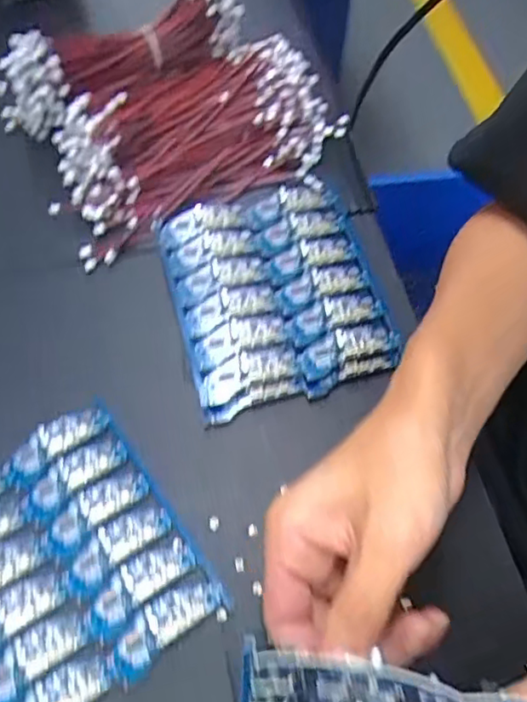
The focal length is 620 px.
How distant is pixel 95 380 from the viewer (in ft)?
1.597

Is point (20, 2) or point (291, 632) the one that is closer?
point (291, 632)

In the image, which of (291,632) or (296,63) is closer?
(291,632)

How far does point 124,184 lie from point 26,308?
119mm

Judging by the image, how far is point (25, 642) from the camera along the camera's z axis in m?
0.325

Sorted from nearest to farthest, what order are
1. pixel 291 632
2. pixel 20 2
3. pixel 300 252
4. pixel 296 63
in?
pixel 291 632 → pixel 300 252 → pixel 296 63 → pixel 20 2

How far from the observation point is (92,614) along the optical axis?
0.335 m

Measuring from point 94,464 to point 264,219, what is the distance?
215 mm

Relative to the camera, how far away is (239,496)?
20.41 inches

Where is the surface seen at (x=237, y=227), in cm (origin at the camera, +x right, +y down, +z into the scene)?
(-1.9, -9.0, 45.8)

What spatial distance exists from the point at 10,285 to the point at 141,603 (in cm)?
25.7

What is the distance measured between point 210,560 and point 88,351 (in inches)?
7.90

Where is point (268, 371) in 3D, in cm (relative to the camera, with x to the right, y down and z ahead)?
(0.3, 1.3, 39.9)

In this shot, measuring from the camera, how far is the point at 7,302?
1.521ft

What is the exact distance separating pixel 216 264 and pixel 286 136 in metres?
0.133

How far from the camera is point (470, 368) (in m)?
0.300

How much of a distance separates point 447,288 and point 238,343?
0.139 meters

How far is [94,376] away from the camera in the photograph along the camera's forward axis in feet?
1.590

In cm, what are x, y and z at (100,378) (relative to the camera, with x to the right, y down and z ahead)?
(-12.8, 2.2, 48.7)

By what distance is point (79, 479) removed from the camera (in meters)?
0.370

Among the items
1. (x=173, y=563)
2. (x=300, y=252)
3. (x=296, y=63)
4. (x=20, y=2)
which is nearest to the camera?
(x=173, y=563)

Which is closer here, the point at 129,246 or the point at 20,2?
the point at 129,246

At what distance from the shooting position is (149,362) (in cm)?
49.3
